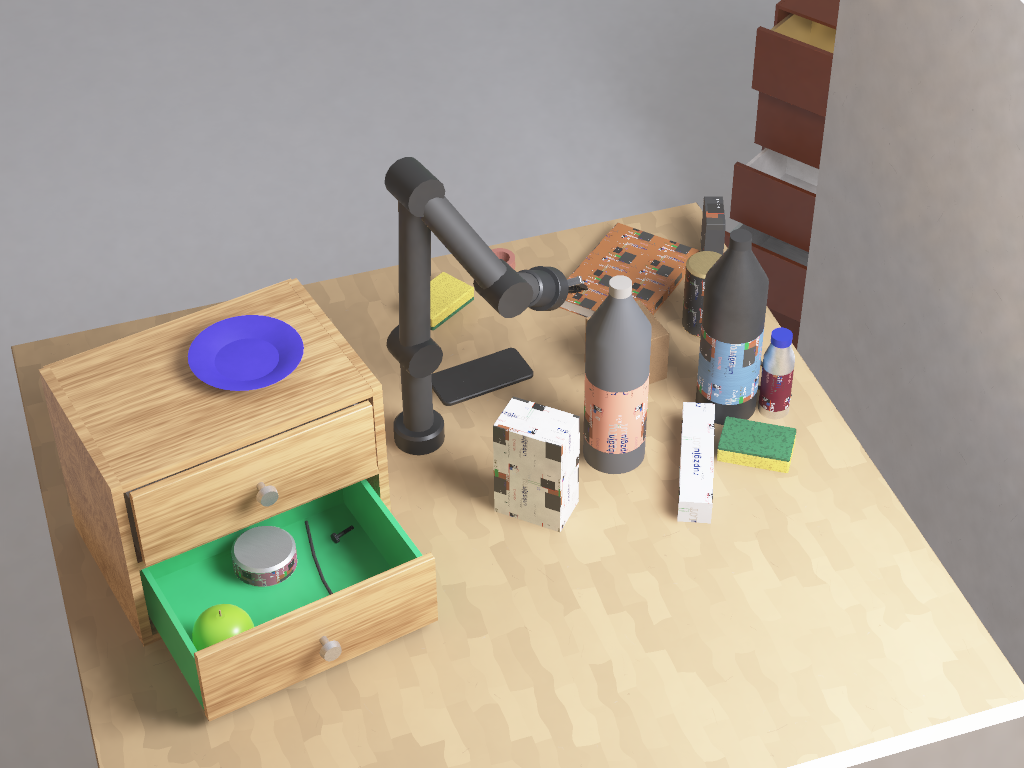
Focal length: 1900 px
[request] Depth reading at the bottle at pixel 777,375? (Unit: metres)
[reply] approx. 2.69 m
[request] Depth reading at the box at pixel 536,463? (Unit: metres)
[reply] approx. 2.52 m
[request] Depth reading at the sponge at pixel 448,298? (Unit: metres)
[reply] approx. 2.92 m
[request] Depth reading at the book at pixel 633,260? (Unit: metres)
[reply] approx. 3.00 m
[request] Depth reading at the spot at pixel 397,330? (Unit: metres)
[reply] approx. 2.60 m
